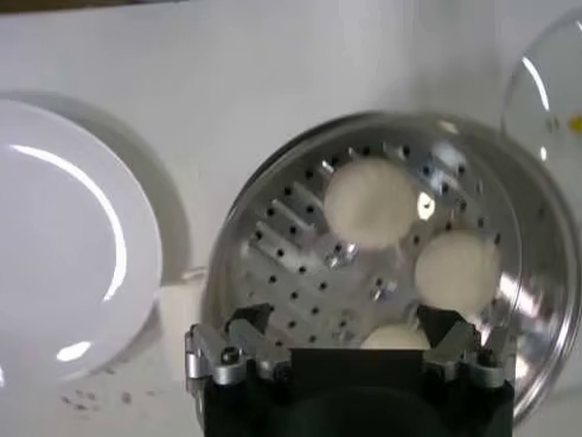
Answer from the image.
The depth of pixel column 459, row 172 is 13.1 inches.
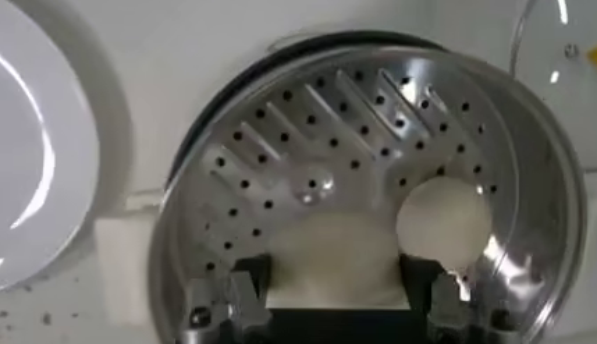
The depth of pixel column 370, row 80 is 12.8 inches.
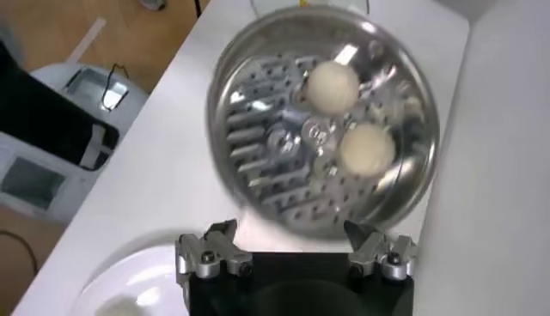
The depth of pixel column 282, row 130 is 15.8 inches.
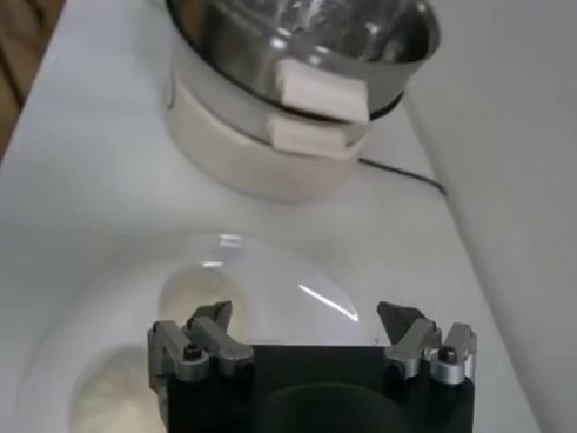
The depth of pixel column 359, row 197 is 20.4 inches.
